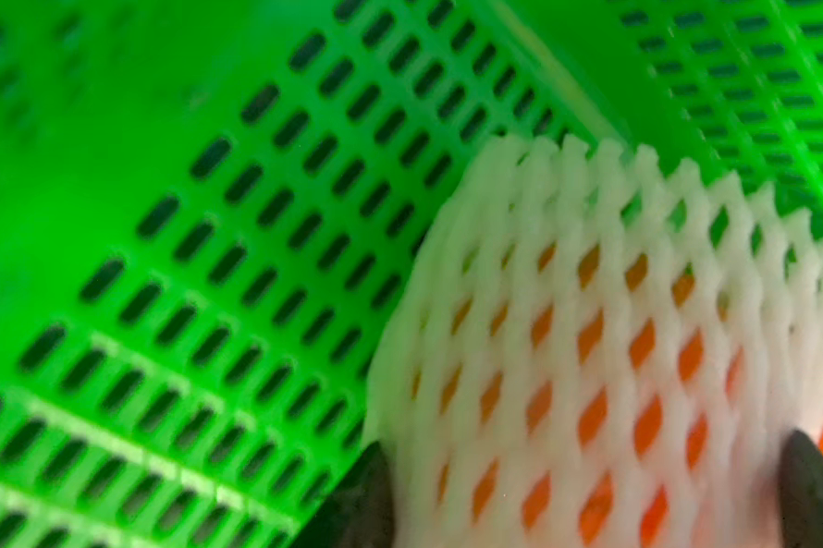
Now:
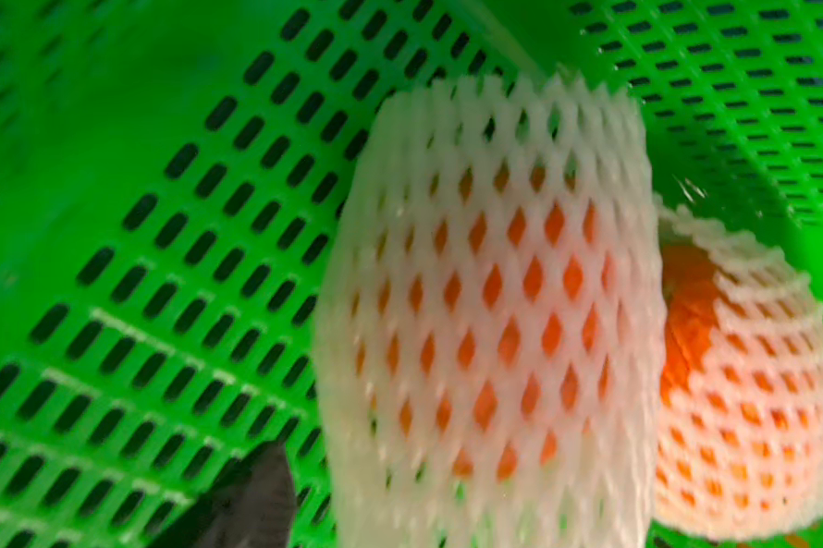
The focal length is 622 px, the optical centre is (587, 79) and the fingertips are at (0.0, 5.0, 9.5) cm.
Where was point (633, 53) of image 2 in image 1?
[712, 100]
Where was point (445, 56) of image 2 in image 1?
[486, 95]
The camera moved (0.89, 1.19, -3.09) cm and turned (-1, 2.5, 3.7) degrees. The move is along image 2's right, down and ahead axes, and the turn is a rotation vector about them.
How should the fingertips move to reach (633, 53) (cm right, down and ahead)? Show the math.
In image 1: (712, 100)
Lens distortion: small
With the camera's turn undone = (712, 100) rotated by (1, -2.5, -3.7) degrees = (685, 82)
Shift in x = 685 - 633 = 52 px
Pixels from centre = 685 - 587 = 98 px
Depth = (focal length · move right - pixels from centre · move ahead) / shift = (622 · 0.89 - 98 · (-3.09)) / 52 = (553.58 - (-302.82)) / 52 = 856.4 / 52 = 16.5 cm
Right of the camera = (x - centre x) · depth / focal length = (633 - 587) · 16.5 / 622 = 1.2 cm
Down from the camera = (y - centre y) · depth / focal length = (53 - 79) · 16.5 / 622 = -0.7 cm
Offset = (right, down, depth) - fingertips = (1.2, -0.7, 16.5) - (0.0, 5.0, 9.5) = (1.2, -5.7, 7.0) cm
If I closed now, would that point be between the fingertips? no
